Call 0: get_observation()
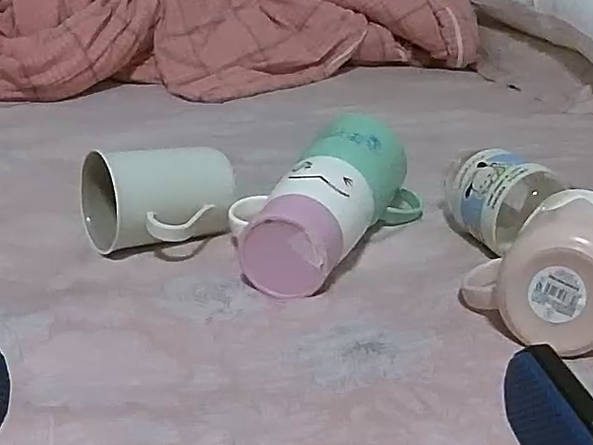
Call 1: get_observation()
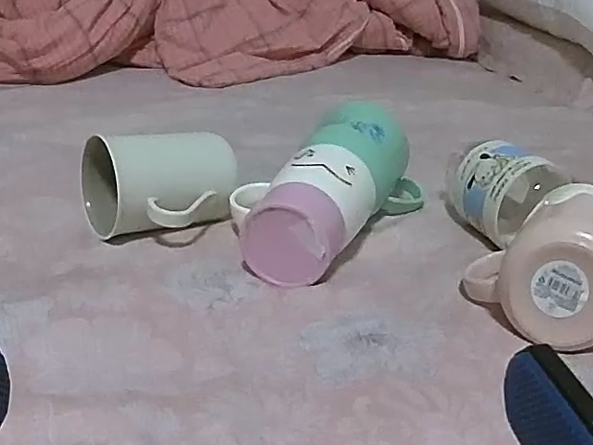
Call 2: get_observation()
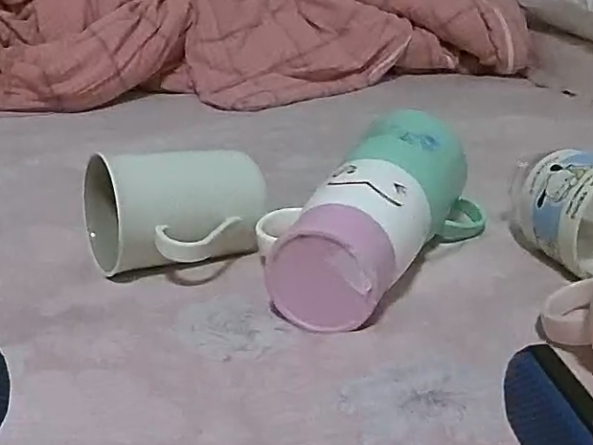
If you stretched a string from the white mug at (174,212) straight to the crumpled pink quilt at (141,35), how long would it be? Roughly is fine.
About 71 cm.
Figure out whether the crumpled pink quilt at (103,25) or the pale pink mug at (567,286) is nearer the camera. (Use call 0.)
The pale pink mug.
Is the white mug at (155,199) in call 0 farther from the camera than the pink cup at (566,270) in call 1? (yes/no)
Yes.
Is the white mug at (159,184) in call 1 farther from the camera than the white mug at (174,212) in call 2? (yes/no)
Yes.
